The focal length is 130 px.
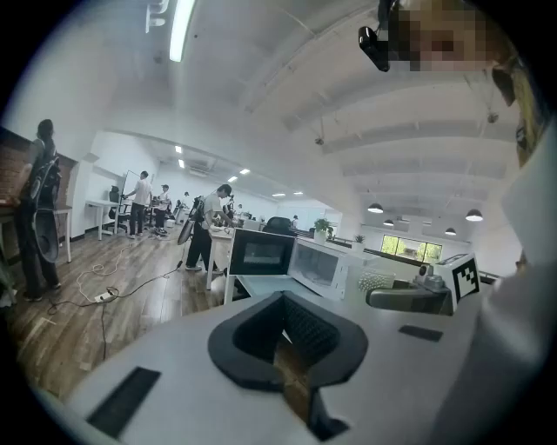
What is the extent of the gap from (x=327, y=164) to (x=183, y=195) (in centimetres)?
550.2

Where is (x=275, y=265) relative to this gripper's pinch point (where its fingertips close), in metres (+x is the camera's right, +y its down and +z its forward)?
(-0.034, 0.190, 0.630)

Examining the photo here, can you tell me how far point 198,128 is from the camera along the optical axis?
2.055 m

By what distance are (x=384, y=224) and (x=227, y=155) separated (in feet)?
20.198

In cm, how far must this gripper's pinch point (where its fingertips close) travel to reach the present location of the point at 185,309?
155.2

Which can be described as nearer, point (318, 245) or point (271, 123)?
point (318, 245)

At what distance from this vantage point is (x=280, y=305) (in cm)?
9.6

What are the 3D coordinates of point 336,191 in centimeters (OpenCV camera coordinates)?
(206.9, -117.7, 454.3)

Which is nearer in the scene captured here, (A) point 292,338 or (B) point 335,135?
(A) point 292,338

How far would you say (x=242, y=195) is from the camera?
16.262 ft

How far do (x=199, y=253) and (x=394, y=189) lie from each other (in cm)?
575.2

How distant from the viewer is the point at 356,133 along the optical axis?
2.620 m

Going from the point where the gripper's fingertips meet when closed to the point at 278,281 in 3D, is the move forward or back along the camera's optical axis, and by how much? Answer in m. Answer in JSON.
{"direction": "forward", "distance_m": 0.598}

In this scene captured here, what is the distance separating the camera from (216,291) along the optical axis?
152.5 cm

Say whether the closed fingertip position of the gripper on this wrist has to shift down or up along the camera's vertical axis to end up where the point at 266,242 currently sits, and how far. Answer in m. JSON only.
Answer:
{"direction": "down", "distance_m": 0.051}

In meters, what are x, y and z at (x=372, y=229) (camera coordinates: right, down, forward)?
(4.009, 0.276, 5.053)

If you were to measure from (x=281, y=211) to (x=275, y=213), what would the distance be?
0.827ft

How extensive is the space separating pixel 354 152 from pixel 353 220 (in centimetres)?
287.7

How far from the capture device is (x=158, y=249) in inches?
81.55

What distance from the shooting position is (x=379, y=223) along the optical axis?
4.821m

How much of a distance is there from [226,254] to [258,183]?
315.7cm

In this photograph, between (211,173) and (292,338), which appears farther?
(211,173)

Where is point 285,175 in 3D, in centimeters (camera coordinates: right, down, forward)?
(16.0, -133.0, 346.8)

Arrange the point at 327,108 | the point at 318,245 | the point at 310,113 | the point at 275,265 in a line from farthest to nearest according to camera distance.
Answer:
the point at 310,113 > the point at 327,108 > the point at 275,265 > the point at 318,245

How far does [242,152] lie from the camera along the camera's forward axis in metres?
2.716

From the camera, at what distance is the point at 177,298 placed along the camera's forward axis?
3.695 ft

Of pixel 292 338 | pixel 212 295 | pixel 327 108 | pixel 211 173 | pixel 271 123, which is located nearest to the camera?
pixel 292 338
